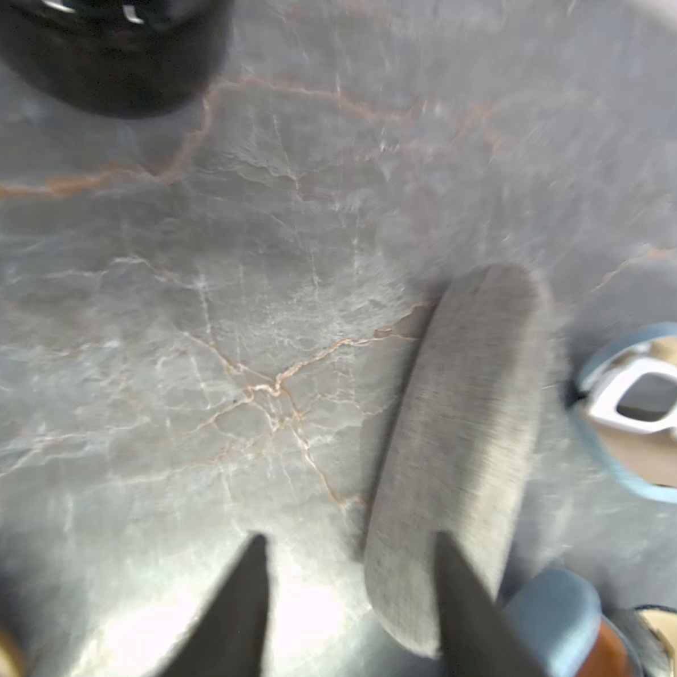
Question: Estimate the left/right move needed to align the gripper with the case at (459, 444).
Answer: Just about 1.9 inches to the right.

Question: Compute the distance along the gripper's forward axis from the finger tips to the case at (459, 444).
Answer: Approximately 2.4 inches.

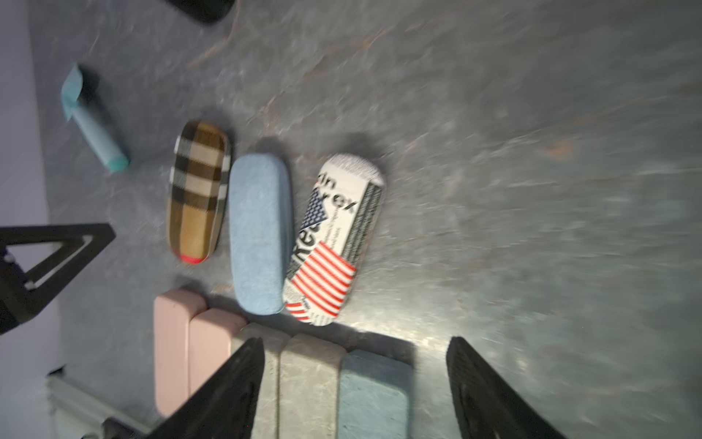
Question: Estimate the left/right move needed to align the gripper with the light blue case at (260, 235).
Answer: Just about 3.7 inches to the left.

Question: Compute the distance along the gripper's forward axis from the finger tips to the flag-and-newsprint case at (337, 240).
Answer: Approximately 4.6 inches.

